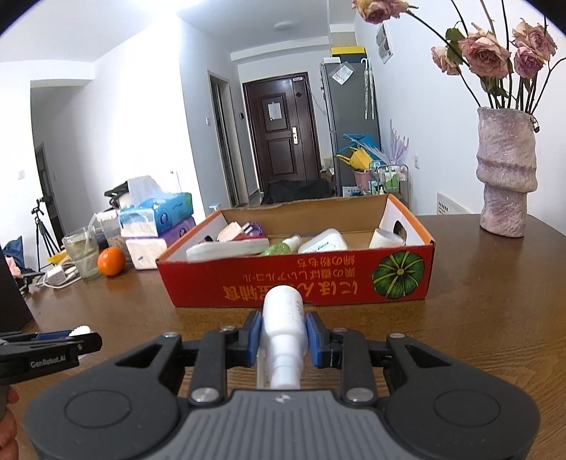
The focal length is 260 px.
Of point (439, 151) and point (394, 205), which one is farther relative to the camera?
point (439, 151)

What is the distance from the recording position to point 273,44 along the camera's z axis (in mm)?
3363

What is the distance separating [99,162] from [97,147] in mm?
215

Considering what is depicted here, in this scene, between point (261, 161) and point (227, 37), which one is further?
point (261, 161)

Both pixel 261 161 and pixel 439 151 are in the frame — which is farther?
pixel 261 161

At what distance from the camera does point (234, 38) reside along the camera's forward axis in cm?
291.2

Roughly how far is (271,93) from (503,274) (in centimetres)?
473.1

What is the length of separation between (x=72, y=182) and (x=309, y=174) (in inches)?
156.93

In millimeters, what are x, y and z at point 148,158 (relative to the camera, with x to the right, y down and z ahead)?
(-1534, -1100, 2551)

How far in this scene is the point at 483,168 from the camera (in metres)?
0.370

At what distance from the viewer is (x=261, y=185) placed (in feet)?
15.676

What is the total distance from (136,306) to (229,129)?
13.022 feet

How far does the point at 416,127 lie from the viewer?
143.7 cm

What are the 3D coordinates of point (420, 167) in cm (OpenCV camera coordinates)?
(90.5, -58.5, 151.3)

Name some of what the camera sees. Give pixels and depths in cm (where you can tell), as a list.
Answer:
- red cardboard box (301,283)
- white plastic bottle (283,329): 11.6 cm

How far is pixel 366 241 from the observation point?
0.438 meters

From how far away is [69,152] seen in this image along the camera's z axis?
2.635 metres

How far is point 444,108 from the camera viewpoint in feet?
3.182
